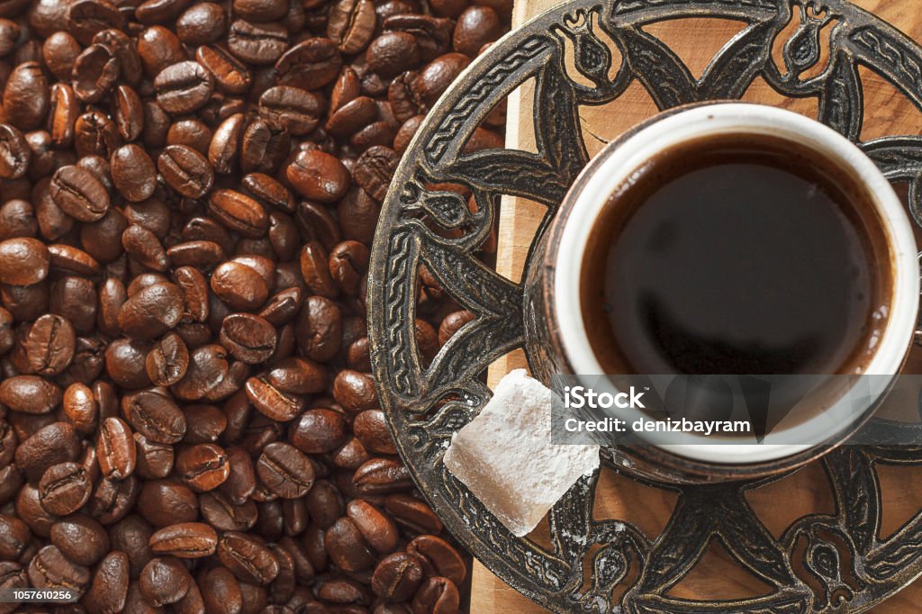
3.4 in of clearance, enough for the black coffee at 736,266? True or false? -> True.
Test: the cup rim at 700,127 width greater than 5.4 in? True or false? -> False.
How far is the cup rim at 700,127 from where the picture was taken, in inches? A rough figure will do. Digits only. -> 8
